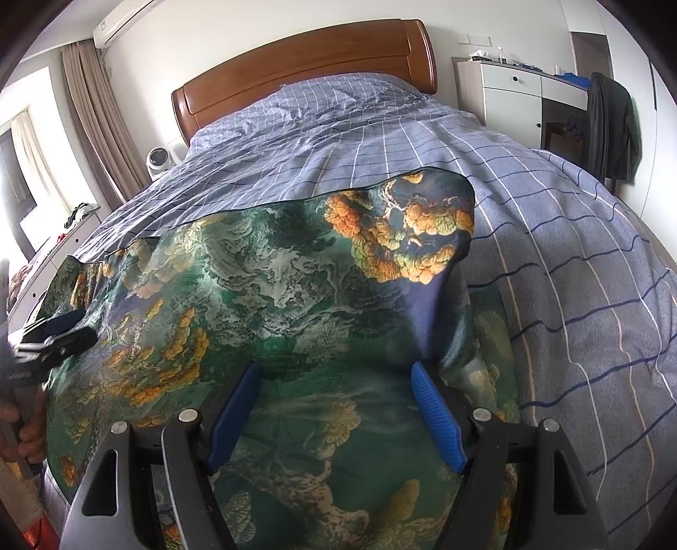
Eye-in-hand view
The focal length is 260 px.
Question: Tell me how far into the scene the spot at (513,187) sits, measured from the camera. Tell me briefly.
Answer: 215 millimeters.

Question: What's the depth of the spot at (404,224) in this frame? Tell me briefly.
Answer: About 125 millimeters.

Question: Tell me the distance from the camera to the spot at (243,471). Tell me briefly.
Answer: Somewhere near 82 millimeters.

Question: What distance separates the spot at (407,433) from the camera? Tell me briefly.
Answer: 89 millimeters.

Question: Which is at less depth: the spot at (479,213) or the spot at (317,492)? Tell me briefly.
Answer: The spot at (317,492), it seems.

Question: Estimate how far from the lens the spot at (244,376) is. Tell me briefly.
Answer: Roughly 94 millimeters.

